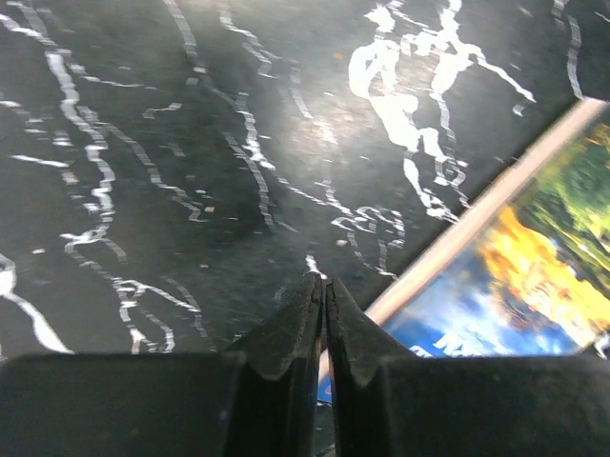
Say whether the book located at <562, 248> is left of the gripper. no
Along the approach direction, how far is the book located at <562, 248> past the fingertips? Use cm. 5.8 cm
